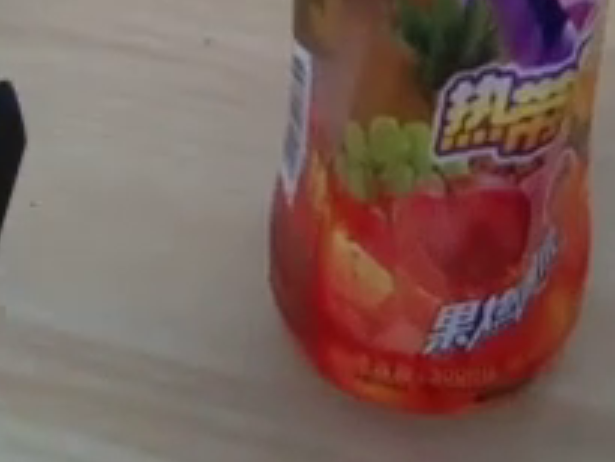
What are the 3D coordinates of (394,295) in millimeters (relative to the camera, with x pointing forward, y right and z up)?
(170, 15, -11)

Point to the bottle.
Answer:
[469,31]

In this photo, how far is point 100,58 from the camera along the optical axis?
0.30 metres

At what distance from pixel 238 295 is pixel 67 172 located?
2.53 inches

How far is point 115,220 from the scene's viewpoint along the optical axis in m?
0.24

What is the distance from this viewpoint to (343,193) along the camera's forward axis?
0.16 m

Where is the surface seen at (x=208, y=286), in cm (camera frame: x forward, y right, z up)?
(22.5, -2.2, -1.2)

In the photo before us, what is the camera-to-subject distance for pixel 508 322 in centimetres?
17.3

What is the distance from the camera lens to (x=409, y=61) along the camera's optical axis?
0.14 meters

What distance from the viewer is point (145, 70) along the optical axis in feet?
0.96

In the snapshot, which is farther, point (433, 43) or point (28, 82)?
point (28, 82)

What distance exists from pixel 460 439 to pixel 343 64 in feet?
0.27

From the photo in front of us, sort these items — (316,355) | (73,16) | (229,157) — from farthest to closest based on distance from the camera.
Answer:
(73,16) → (229,157) → (316,355)

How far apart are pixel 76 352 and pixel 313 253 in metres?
0.07

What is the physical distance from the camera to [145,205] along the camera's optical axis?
24.6cm

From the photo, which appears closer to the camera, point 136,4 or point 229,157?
point 229,157

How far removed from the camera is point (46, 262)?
0.23 metres
